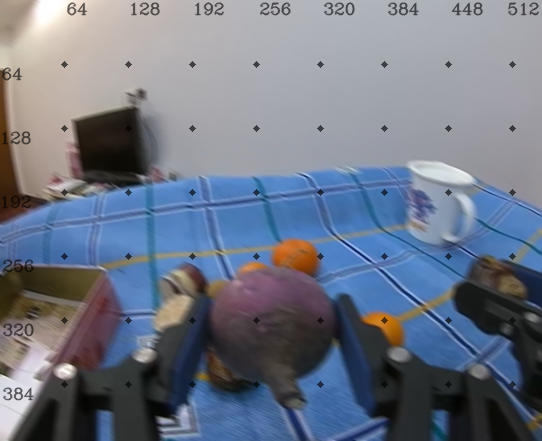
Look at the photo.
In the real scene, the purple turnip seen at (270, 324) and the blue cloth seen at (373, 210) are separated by 14 inches, point to point.
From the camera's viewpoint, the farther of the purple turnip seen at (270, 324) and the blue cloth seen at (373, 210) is the blue cloth.
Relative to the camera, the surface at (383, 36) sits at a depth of 39 inches.
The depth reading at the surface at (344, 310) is 4 inches.
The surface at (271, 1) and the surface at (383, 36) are 23 inches apart.
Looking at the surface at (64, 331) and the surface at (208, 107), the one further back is the surface at (208, 107).
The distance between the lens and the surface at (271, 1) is 43 inches.
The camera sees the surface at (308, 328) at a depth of 4 inches.
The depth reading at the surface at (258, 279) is 4 inches.
